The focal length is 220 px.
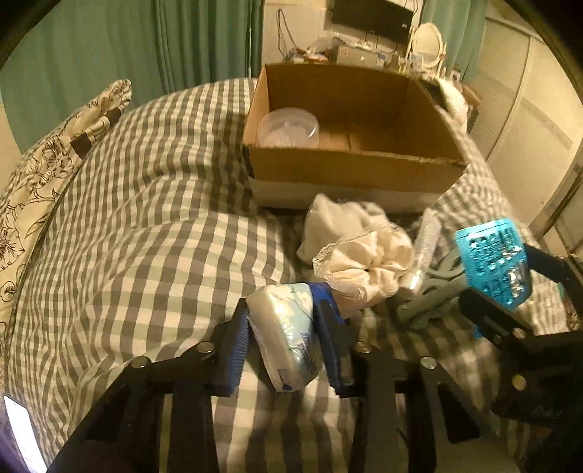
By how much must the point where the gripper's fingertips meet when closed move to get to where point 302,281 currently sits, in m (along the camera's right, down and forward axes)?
(0.018, -0.006, 0.071)

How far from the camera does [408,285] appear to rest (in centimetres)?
16.4

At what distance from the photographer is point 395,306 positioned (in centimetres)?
17.9

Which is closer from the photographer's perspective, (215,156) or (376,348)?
(376,348)

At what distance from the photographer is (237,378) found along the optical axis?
0.07 metres

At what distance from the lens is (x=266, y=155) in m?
0.17

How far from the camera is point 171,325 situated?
11.4 cm

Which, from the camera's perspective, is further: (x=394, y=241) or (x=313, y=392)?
(x=394, y=241)

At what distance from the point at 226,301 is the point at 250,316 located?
3.6cm

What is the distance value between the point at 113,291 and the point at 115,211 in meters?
0.16

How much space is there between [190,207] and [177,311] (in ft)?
0.37

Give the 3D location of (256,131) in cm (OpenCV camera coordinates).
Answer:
(-2.5, -11.4, 19.6)

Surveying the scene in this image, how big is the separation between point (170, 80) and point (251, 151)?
7.035ft

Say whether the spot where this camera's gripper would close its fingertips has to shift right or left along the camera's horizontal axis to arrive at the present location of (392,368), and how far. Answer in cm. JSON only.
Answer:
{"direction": "right", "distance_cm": 4.0}

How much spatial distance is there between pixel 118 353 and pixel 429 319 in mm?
233

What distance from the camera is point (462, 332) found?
0.13 meters

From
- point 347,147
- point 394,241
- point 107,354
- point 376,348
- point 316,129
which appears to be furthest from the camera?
point 347,147

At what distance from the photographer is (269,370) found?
0.10m

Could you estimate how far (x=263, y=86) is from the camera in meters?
0.23

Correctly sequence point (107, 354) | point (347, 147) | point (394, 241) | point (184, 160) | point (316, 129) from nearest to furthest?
point (107, 354) < point (394, 241) < point (316, 129) < point (184, 160) < point (347, 147)

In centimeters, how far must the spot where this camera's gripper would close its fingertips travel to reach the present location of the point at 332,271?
5.0

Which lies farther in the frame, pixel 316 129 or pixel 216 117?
pixel 216 117

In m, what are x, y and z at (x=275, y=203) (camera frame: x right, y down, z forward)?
(-0.007, -0.047, 0.228)

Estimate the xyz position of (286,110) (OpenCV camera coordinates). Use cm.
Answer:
(0.4, -14.8, 20.6)

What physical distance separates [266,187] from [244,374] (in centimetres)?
16.0

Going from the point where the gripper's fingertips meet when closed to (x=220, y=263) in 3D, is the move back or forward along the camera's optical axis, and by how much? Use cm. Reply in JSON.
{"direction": "forward", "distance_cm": 2.5}

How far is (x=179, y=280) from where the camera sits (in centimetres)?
13.4
